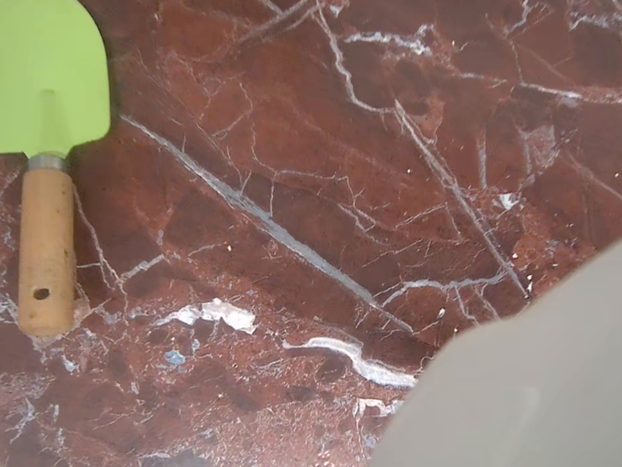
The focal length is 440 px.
1. Let me check the distance from the green trowel at (38,63) to the surface at (116,159). Tell me briefly.
6.4 centimeters or so.
2. For the log: distance between the surface at (529,192) and the surface at (276,315)? Tell me briefly.
Straight line: 17.5 centimeters.
3. What's the camera depth reading for the surface at (116,159)? Tell me briefly.
Close to 27.1 centimeters.
4. How long would a straight line from the surface at (176,327) to the surface at (171,81) be? Tell me briefly.
Somewhere around 13.6 centimeters.
5. What's the depth to the green trowel at (38,63)? Tell me briefly.
Roughly 27.0 centimeters.
6. Say the depth of the surface at (276,315). Answer in a sentence.
I'd say 26.2 centimeters.
